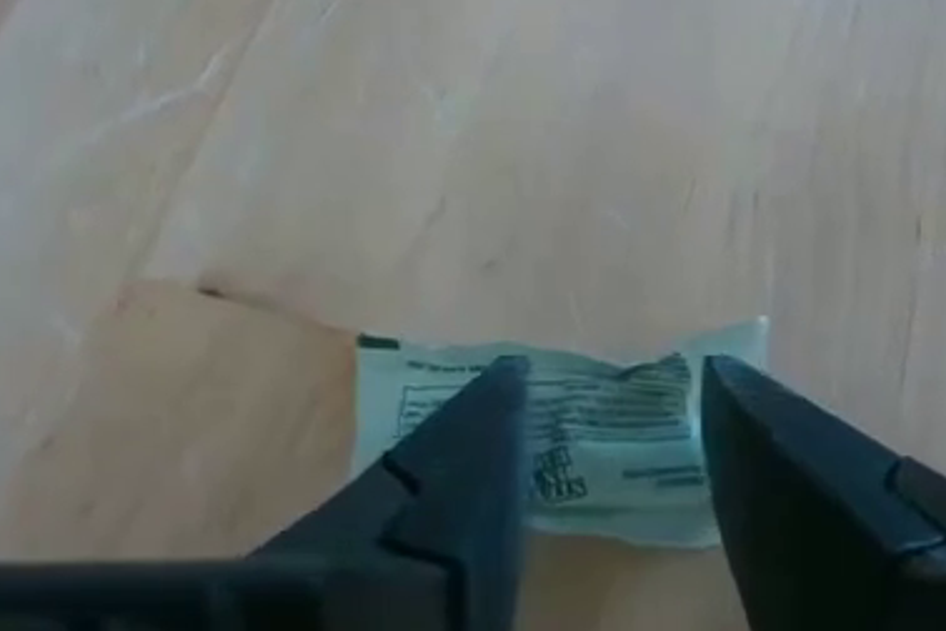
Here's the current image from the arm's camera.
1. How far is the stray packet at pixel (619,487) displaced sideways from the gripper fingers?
left by 0.2 cm
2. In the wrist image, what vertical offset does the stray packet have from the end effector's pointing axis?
down by 0.8 cm
